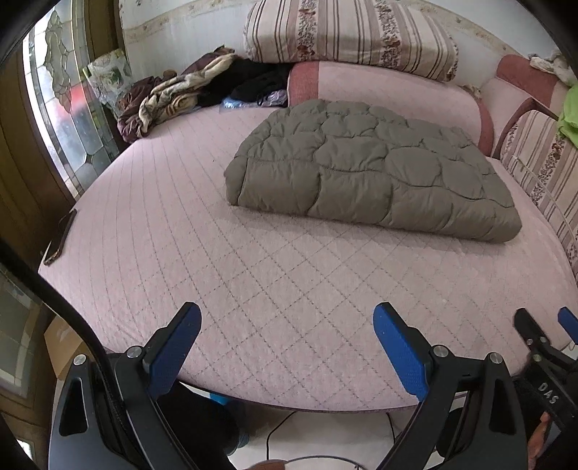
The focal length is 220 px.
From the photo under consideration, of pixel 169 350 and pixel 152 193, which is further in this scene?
pixel 152 193

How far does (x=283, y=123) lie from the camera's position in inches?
14.66

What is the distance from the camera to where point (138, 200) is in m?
0.377

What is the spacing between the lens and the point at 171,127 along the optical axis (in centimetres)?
62.6

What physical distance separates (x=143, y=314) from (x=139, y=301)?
0.022 metres

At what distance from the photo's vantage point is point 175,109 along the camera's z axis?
0.646 metres

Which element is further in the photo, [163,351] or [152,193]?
[152,193]

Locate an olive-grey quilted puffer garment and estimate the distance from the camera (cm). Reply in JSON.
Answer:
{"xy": [372, 170], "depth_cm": 27.1}

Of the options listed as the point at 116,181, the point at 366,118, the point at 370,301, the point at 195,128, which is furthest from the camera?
the point at 195,128

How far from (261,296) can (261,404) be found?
0.124 meters

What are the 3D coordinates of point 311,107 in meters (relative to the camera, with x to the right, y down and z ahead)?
(0.048, -0.284, 0.406)

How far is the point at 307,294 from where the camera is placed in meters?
0.250

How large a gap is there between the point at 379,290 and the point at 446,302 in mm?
102

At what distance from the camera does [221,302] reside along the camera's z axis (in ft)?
0.796

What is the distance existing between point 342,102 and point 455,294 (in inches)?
17.26

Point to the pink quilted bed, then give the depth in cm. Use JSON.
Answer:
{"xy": [224, 275], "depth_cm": 26.6}

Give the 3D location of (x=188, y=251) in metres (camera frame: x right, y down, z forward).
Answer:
(-0.141, 0.013, 0.288)

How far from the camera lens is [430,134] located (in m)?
0.359

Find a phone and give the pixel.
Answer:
[60, 237]

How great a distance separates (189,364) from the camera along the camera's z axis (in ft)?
0.648
